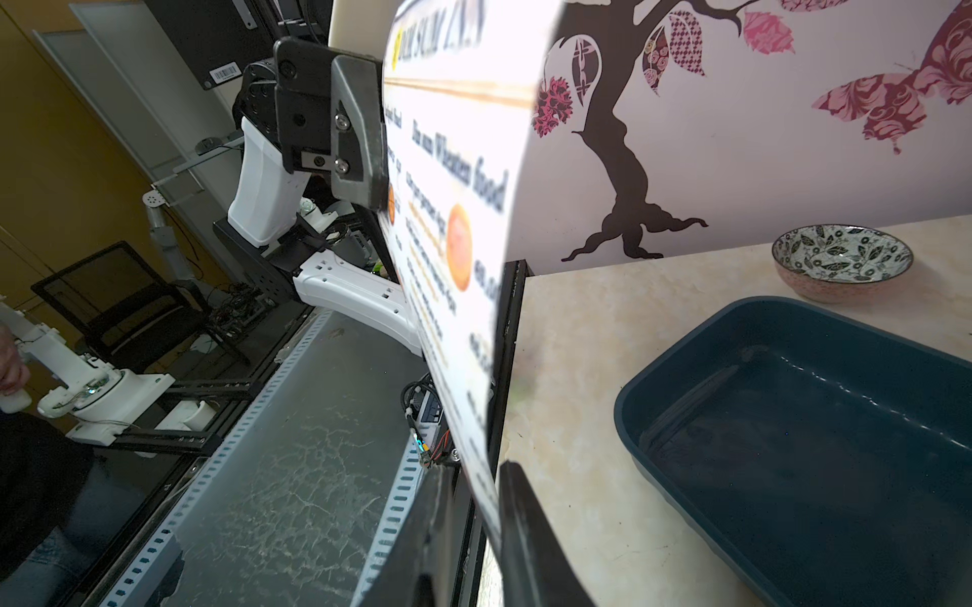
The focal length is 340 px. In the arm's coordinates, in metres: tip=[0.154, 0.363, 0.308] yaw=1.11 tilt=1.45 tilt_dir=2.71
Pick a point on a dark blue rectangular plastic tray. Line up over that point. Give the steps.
Dark blue rectangular plastic tray: at (795, 424)
Spot straight below the gripper: (476, 485)
Error right in the image ≈ 0.251 m
Error up in the image ≈ 0.160 m
Image right, in the arm's axes = (cos(yaw), sin(yaw)) = (cos(1.11), sin(1.11)) = (0.445, 0.896)
Image up, in the arm's axes = (-sin(yaw), cos(yaw)) = (-0.896, 0.445)
Move = error right × image right + error up × image up = 0.251 × (0.445, 0.896) + 0.160 × (-0.896, 0.445) = (-0.032, 0.296) m
Target = tip + move = (0.154, 0.363) + (-0.032, 0.296) = (0.122, 0.659) m
Distance to move = √((-0.032)² + 0.296²) = 0.298 m
Lined up to begin with (within 0.02 m)? 0.298 ≥ 0.02, so no
